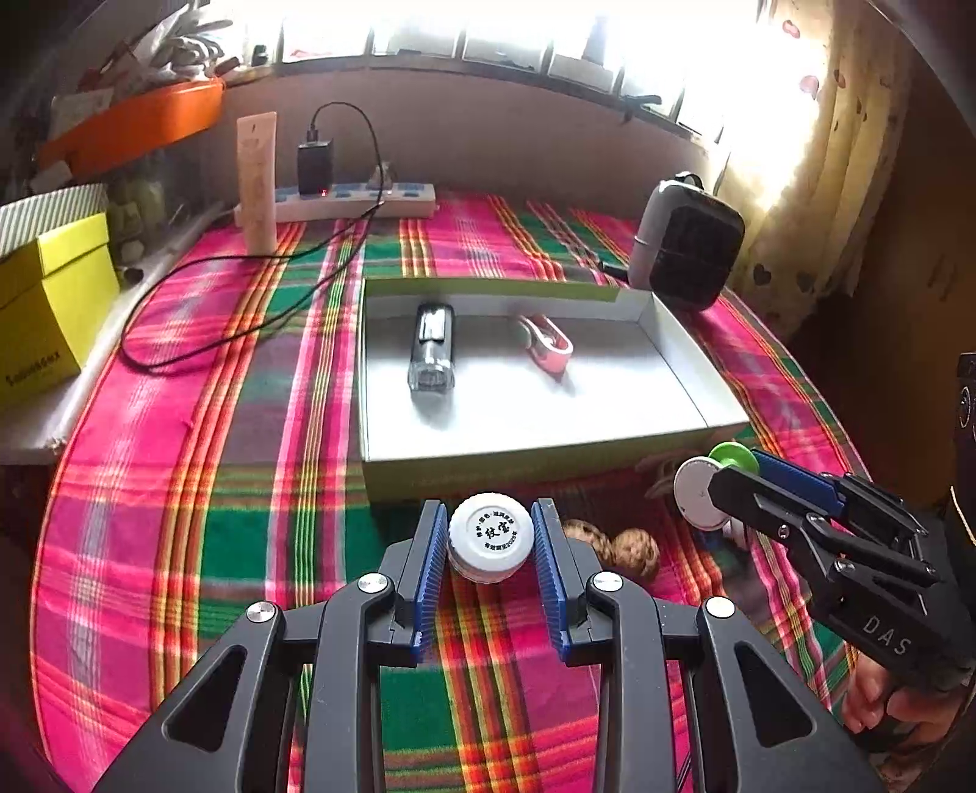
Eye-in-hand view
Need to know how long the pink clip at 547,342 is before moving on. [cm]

4.8 centimeters

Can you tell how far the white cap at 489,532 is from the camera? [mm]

109 millimeters

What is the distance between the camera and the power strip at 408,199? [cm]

37.8 centimeters

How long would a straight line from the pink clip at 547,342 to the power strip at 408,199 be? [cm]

27.6 centimeters

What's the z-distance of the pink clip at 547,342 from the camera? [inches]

9.5 inches

